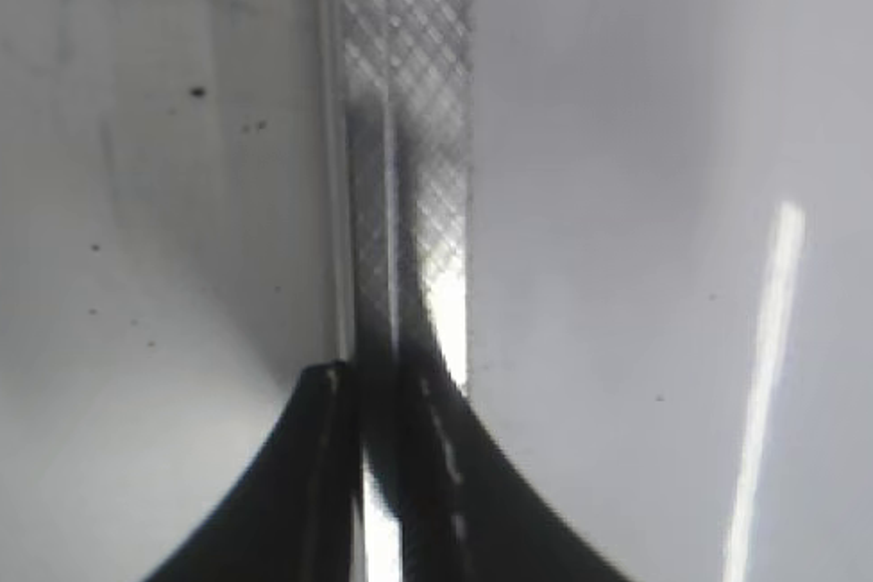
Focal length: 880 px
How far is the metal frame strip at pixel <399, 68> from my fingertips? Round it. Answer in a sentence.
=> It's 5 cm.
